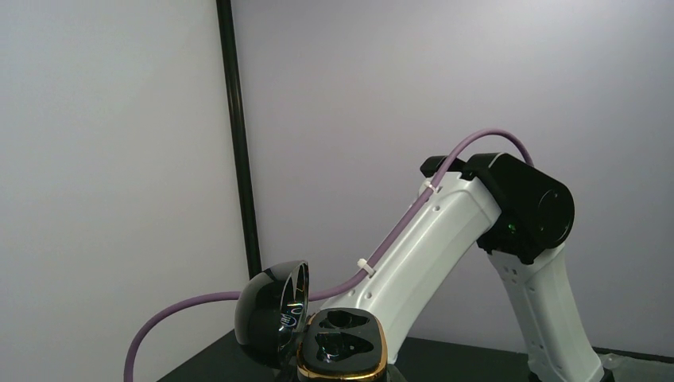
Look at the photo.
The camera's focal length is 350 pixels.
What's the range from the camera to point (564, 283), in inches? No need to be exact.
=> 14 in
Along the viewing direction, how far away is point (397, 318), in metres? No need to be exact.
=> 0.27 m
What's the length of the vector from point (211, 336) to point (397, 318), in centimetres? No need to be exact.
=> 78 cm
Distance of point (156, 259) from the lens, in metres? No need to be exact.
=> 0.76 m
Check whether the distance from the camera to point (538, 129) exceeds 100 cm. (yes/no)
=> No
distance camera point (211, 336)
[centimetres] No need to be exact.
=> 90 cm
